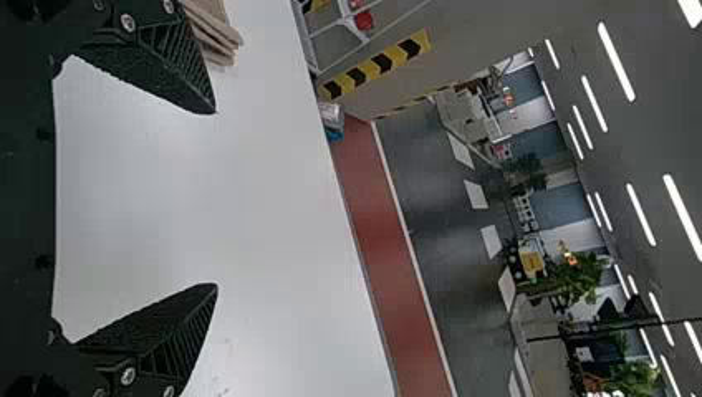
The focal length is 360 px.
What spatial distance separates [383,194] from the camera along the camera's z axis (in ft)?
10.037

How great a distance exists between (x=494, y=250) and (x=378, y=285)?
5277mm

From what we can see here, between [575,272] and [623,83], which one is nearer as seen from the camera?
[623,83]

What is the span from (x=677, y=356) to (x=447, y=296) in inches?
315.06

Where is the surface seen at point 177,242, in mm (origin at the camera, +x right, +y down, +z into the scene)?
(-147, 37, 295)

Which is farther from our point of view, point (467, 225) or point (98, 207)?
point (467, 225)

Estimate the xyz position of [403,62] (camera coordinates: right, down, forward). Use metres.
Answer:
(0.289, -0.836, 2.218)

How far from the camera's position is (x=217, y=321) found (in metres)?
0.299

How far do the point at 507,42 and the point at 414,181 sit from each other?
5.970 ft

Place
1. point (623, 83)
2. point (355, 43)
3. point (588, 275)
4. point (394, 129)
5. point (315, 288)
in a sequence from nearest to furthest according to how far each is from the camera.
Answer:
point (315, 288), point (355, 43), point (394, 129), point (623, 83), point (588, 275)

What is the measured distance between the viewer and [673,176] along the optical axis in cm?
486.8

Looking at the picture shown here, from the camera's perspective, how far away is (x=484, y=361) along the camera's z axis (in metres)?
3.923

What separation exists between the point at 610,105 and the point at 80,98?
26.099ft

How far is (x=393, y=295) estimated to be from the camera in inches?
101.04

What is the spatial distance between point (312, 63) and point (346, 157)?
0.702m

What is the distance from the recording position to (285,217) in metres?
0.421

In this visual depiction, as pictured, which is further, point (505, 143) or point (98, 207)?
point (505, 143)

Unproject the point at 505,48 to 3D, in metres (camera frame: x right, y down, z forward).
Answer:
(1.033, -1.027, 2.471)

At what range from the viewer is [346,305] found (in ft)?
1.529

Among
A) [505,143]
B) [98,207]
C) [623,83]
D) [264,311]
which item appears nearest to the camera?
[98,207]

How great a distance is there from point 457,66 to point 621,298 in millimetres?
12315

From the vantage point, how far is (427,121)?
5696 millimetres

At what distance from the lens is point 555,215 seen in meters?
13.501
